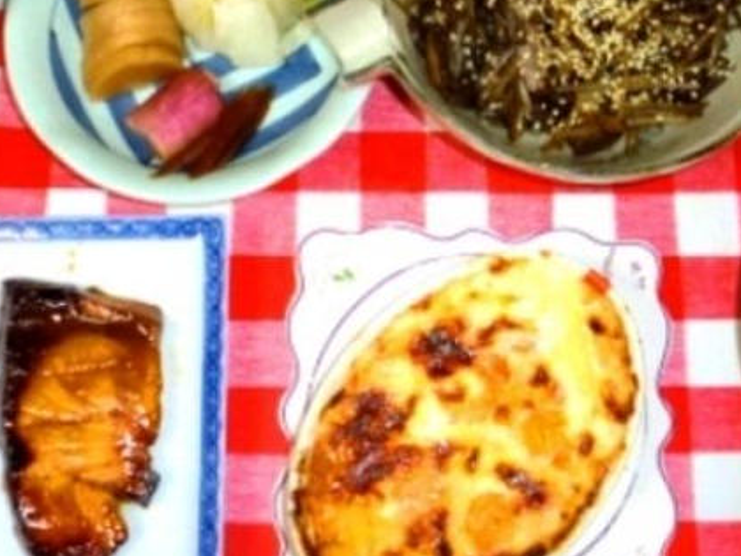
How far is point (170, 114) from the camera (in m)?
0.70
